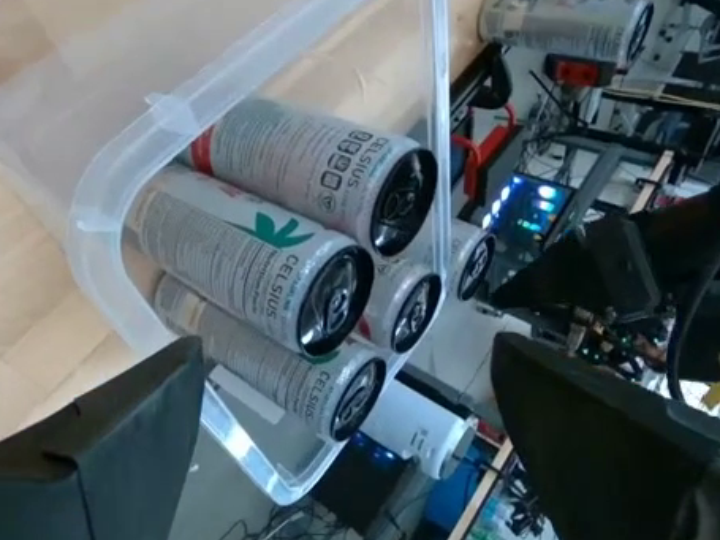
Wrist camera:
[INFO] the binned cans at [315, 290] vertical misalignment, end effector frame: 3 centimeters down
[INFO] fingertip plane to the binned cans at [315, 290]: 11 centimeters
